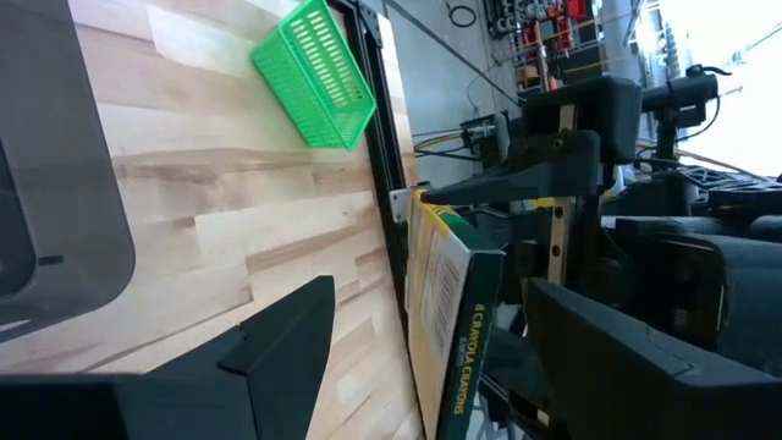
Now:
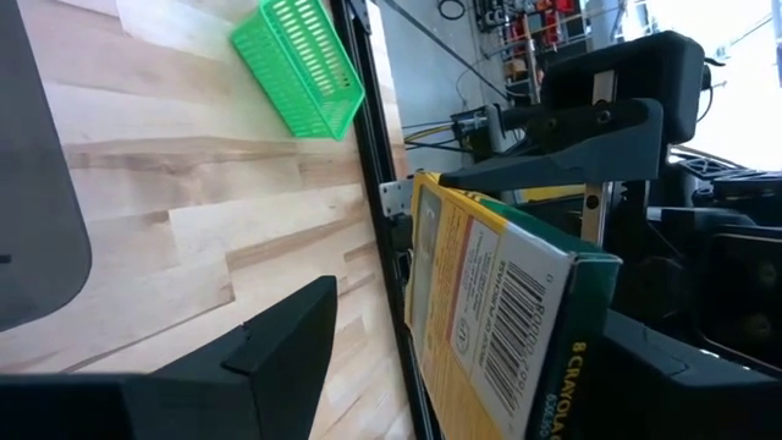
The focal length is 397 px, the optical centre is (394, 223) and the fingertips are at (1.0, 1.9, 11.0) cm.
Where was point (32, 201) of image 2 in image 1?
[84, 208]
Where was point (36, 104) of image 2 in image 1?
[90, 122]
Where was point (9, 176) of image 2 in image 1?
[65, 186]
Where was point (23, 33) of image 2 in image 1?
[80, 58]
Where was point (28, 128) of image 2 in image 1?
[83, 145]
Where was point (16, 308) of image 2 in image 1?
[72, 302]
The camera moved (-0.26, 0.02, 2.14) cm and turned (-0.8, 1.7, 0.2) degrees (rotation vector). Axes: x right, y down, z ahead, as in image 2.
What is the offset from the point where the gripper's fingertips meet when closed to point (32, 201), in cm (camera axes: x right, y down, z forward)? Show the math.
Same point in image 1: (84, 208)
Lens distortion: small
Without the rotation = (84, 208) rotated by (0.8, -1.7, -0.2) degrees = (64, 203)
Shift in x = 64 - 32 = 32 px
Pixels from centre = 64 - 394 = -330 px
Depth = (focal length · move right - pixels from centre · move ahead) / shift = (397 · (-0.26) - (-330) · 2.14) / 32 = (-103.22 - (-706.2)) / 32 = 602.98 / 32 = 18.8 cm
Right of the camera ≈ -17.4 cm
Down from the camera ≈ -1.1 cm
From the fingertips = (right, down, depth) - fingertips = (-17.4, -1.1, 18.8) - (1.0, 1.9, 11.0) = (-18.4, -3.0, 7.8) cm
Between the fingers? no
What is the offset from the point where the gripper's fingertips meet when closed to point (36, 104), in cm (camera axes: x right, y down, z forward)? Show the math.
Same point in image 1: (90, 122)
Lens distortion: small
Without the rotation = (90, 122) rotated by (0.8, -1.7, -0.2) degrees = (69, 115)
Shift in x = 69 - 36 = 33 px
Pixels from centre = 69 - 394 = -325 px
Depth = (focal length · move right - pixels from centre · move ahead) / shift = (397 · (-0.26) - (-325) · 2.14) / 33 = (-103.22 - (-695.5)) / 33 = 592.28 / 33 = 17.9 cm
Right of the camera ≈ -16.4 cm
Down from the camera ≈ -5.5 cm
From the fingertips = (right, down, depth) - fingertips = (-16.4, -5.5, 17.9) - (1.0, 1.9, 11.0) = (-17.4, -7.4, 6.9) cm
Between the fingers? no
